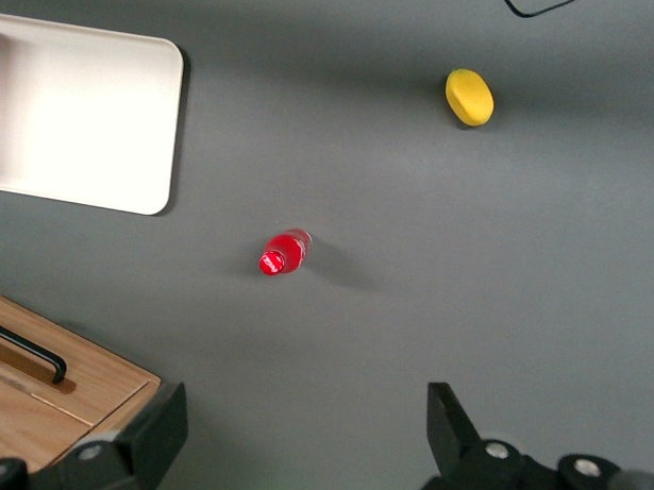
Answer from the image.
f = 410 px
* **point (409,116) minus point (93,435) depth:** 11.0 cm
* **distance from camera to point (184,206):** 64.9 cm
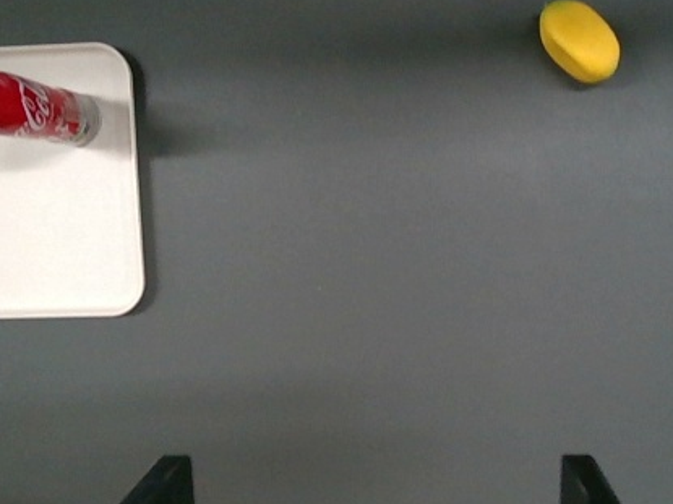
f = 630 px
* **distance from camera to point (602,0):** 56.3 cm
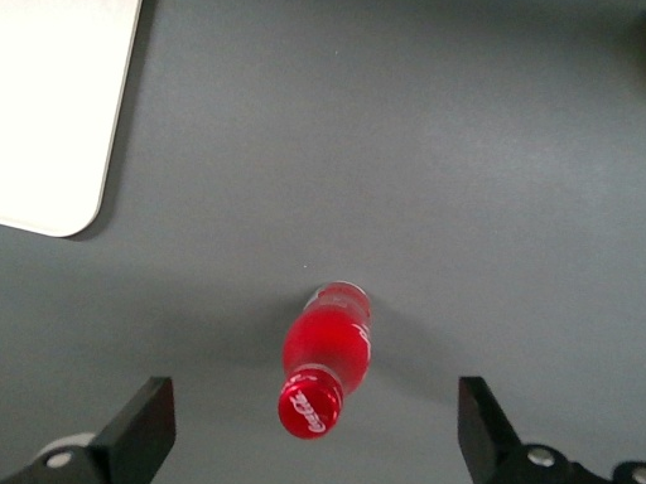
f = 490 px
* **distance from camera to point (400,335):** 39.4 cm
